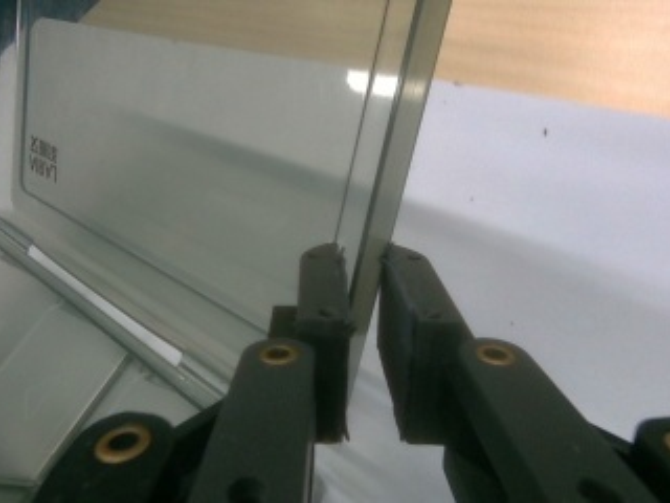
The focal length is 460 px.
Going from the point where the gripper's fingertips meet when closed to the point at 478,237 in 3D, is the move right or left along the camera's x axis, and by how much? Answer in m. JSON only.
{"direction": "right", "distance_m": 0.045}

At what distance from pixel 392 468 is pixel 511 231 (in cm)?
8.6

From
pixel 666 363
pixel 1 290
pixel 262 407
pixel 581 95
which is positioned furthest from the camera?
pixel 581 95

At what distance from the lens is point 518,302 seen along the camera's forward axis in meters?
0.145

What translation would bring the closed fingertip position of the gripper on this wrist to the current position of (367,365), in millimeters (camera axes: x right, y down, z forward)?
(6, 29, 31)

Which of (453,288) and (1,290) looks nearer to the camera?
(453,288)

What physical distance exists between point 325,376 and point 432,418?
0.064 feet

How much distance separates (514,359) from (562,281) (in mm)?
89

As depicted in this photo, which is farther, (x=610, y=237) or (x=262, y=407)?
(x=610, y=237)

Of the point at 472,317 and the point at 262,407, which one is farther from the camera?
the point at 472,317

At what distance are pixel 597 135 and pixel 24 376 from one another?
214mm

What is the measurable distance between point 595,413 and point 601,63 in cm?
16.2

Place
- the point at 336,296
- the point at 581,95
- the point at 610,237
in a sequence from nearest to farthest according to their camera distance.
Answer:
the point at 336,296 < the point at 610,237 < the point at 581,95

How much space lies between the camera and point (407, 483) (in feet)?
0.426

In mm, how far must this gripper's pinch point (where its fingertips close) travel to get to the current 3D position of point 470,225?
69

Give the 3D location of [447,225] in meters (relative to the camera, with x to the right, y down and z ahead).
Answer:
(0.040, -0.009, 0.167)

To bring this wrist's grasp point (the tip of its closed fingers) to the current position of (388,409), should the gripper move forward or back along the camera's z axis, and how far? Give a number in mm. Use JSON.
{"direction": "forward", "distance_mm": 29}

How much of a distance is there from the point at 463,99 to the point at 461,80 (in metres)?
0.044

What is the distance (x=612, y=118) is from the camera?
0.168 meters

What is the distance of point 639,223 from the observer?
14.6 cm

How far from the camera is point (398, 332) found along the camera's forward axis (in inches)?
3.24

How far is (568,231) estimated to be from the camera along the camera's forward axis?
0.498ft

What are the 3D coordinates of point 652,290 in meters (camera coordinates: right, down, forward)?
(0.092, 0.011, 0.136)

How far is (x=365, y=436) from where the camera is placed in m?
0.139

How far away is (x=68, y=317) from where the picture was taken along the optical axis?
150 millimetres

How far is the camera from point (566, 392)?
0.129 meters

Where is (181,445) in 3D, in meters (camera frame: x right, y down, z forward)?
(-0.020, 0.025, 0.059)
